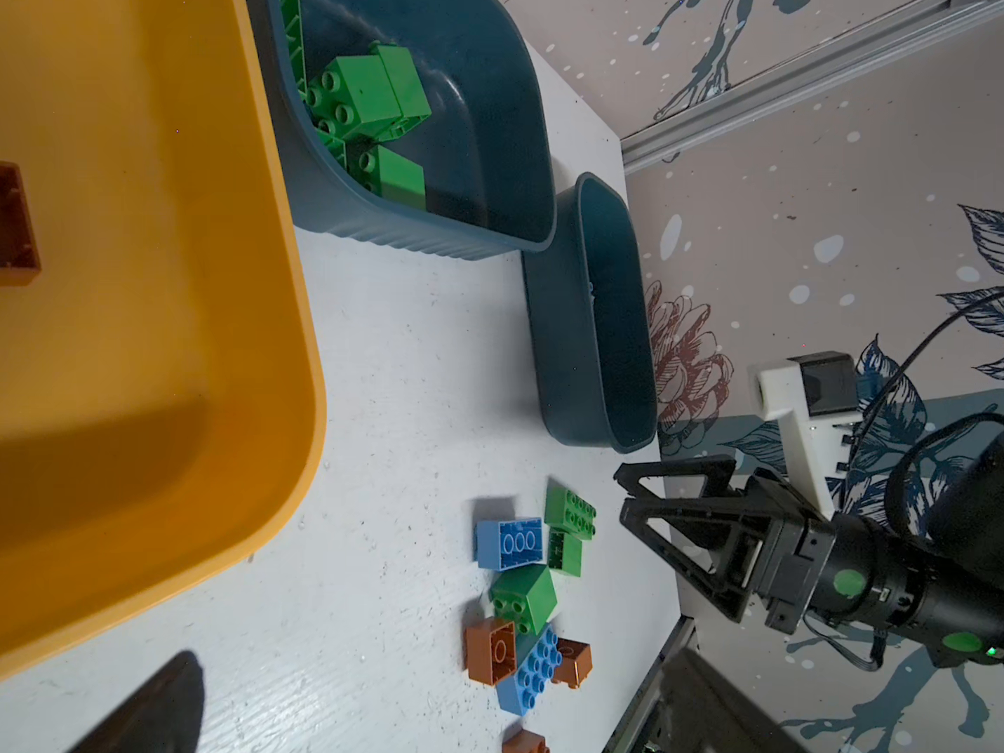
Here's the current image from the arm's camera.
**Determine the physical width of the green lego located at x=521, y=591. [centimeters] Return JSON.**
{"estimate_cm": 4.9}

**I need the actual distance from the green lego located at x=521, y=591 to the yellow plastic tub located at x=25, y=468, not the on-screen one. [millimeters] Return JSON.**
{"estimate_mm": 296}

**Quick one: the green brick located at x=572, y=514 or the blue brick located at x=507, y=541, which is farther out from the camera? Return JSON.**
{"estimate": "green brick"}

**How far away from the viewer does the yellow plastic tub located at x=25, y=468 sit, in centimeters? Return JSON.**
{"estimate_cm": 16.0}

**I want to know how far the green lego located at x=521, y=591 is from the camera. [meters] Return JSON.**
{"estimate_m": 0.347}

